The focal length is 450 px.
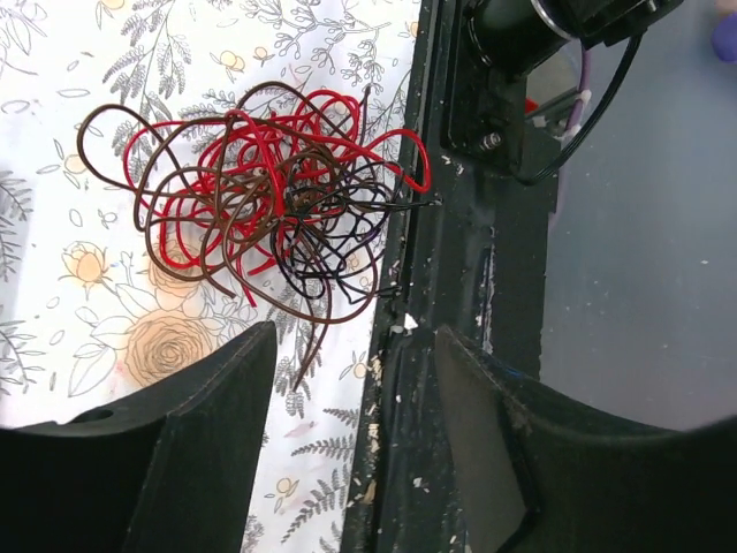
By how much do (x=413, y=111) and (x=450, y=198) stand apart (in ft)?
0.211

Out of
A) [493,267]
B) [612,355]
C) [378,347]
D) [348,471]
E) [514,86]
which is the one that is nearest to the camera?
[348,471]

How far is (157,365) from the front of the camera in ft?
0.702

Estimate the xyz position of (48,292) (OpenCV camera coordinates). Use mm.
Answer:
(-137, 5, 197)

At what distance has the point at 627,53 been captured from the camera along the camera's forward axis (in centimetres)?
28.7

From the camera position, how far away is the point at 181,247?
0.224 m

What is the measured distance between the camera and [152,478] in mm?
61

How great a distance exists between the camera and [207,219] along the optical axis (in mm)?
226

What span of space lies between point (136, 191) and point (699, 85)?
1.915ft

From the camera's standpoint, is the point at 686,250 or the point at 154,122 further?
the point at 686,250

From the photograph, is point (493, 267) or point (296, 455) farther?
point (493, 267)

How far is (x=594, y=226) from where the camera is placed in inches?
14.93

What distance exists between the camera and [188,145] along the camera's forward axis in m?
0.233

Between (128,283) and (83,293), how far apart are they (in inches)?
0.74

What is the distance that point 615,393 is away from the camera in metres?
0.366

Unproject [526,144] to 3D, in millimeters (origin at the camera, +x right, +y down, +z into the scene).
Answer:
(131, -106, 352)

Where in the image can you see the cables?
(259,213)

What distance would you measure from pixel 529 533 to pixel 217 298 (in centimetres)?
18.9
